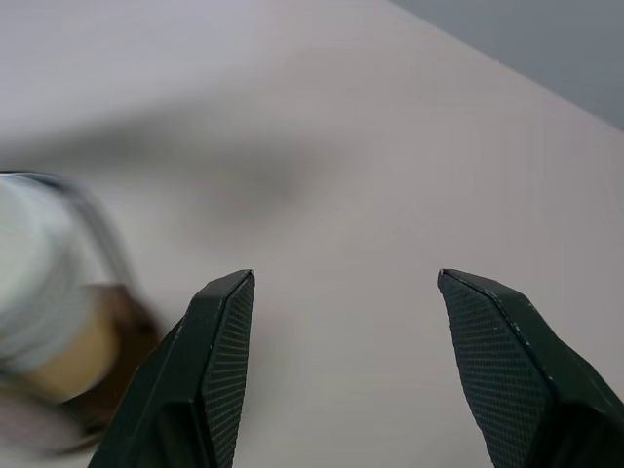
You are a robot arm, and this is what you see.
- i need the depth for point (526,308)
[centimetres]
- That's 7 cm.
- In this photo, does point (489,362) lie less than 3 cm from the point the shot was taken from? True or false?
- False
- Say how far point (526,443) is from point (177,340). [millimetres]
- My estimate is 63 mm.
